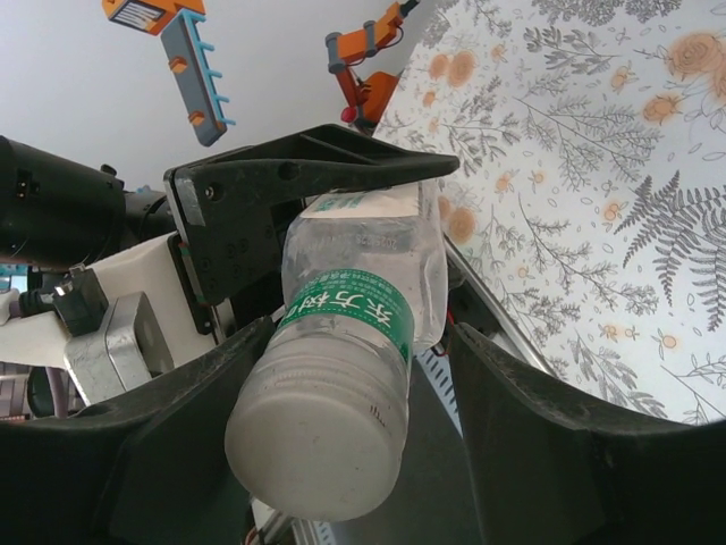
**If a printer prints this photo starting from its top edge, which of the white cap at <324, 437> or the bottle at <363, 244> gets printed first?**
The bottle

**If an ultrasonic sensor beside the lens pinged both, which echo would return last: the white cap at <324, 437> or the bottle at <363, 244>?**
The bottle

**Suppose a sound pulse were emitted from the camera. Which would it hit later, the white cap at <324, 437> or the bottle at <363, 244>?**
The bottle

